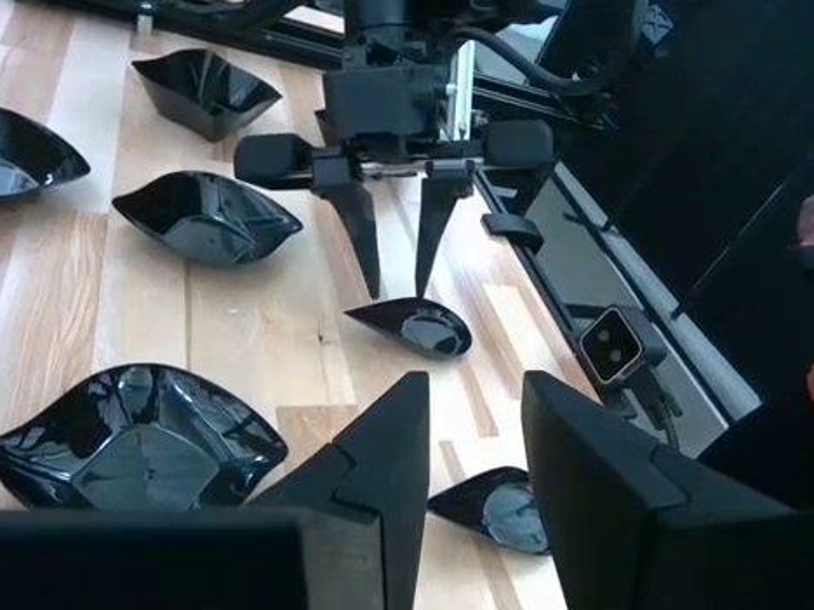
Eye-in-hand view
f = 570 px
physical length of the glossy black teardrop plate located at column 202, row 212: 91 mm.
deeper object, the glossy black teardrop-shaped mini plate located at column 148, row 442 vs the glossy black teardrop plate located at column 202, row 212: The glossy black teardrop plate.
